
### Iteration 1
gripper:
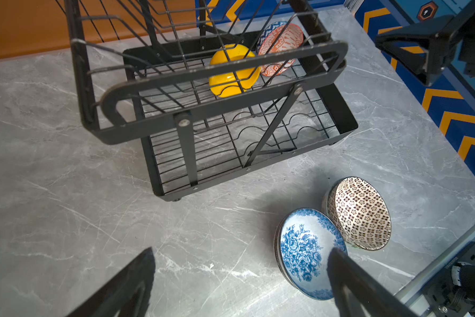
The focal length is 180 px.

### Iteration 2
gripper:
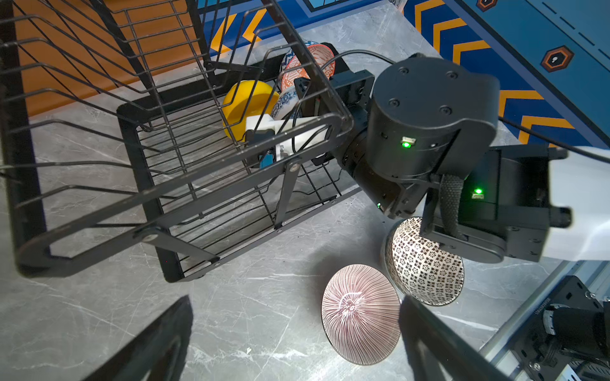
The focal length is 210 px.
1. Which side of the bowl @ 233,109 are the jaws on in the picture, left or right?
right
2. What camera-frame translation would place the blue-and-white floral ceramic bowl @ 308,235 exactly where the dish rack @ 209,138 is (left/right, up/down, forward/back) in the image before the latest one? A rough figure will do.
left: 19 centimeters, then up: 17 centimeters, then forward: 6 centimeters
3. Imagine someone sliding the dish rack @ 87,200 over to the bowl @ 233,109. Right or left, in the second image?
right
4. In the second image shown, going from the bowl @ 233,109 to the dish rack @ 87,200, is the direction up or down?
down
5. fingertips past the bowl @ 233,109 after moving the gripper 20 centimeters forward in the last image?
no
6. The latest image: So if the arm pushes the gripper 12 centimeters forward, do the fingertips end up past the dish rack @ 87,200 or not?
no
